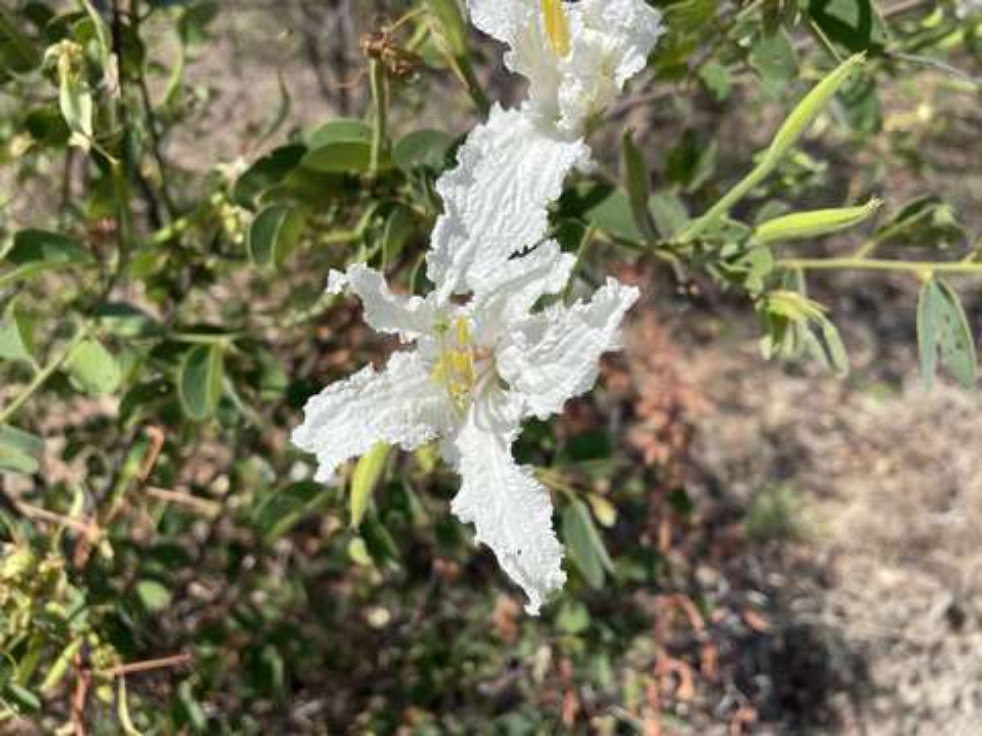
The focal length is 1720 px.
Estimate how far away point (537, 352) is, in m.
0.39
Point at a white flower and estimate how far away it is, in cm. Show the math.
Position in the image: (473, 393)
Opposite edges: (457, 516), (514, 258)
Size in the image = √((514 − 457)² + (516 − 258)²) = 264 px
Real size ≈ 6.0 cm
Depth = focal length × real size ÷ size in the image = 1720 × 6.0 ÷ 264 = 39.1 cm
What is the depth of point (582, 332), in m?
0.38
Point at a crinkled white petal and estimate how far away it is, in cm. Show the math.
Position in the image: (506, 499)
Opposite edges: (473, 405), (537, 614)
Size in the image = √((537 − 473)² + (614 − 405)²) = 219 px
Real size ≈ 5.0 cm
Depth = focal length × real size ÷ size in the image = 1720 × 5.0 ÷ 219 = 39.3 cm
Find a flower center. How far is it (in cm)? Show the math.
Position in the image: (457, 360)
Opposite edges: (457, 317), (461, 409)
Size in the image = √((461 − 457)² + (409 − 317)²) = 92 px
Real size ≈ 2.1 cm
Depth = focal length × real size ÷ size in the image = 1720 × 2.1 ÷ 92 = 39.3 cm
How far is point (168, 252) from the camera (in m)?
0.50
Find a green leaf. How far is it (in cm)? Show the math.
Position in the image: (946, 334)
Opposite edges: (931, 279), (962, 385)
Size in the image = √((962 − 931)² + (385 − 279)²) = 110 px
Real size ≈ 2.9 cm
Depth = focal length × real size ÷ size in the image = 1720 × 2.9 ÷ 110 = 45.3 cm
